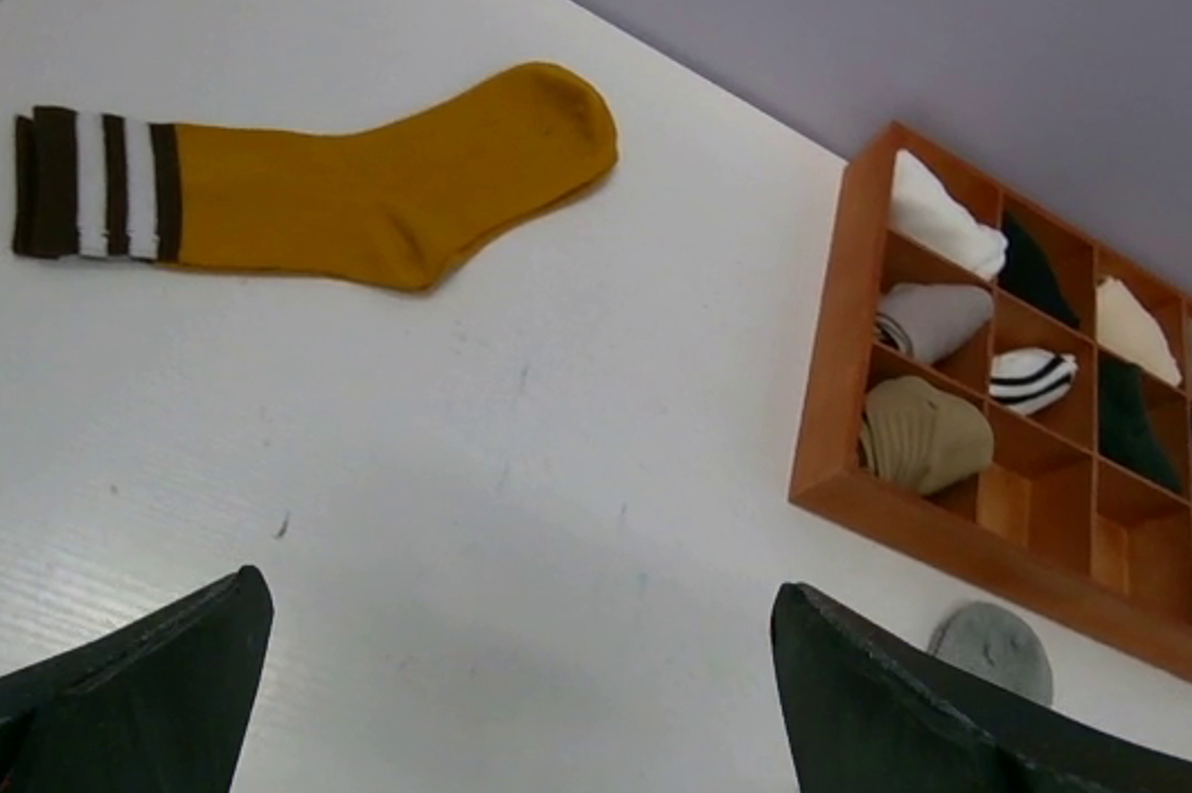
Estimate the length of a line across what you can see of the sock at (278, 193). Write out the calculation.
Physical size ≈ 29.9 cm
Opposite edges: (16, 217), (611, 164)
Apparent size = √((611 − 16)² + (217 − 164)²) = 597 px
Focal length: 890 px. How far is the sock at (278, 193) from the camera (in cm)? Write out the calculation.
Depth = focal length × physical size / apparent size = 890 × 29.9 / 597 = 44.6 cm
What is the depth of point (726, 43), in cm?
55.3
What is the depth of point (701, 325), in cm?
50.6
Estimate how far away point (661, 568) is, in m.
0.447
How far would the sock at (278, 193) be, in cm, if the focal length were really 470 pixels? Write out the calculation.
Depth = focal length × physical size / apparent size = 470 × 29.9 / 597 = 23.5 cm
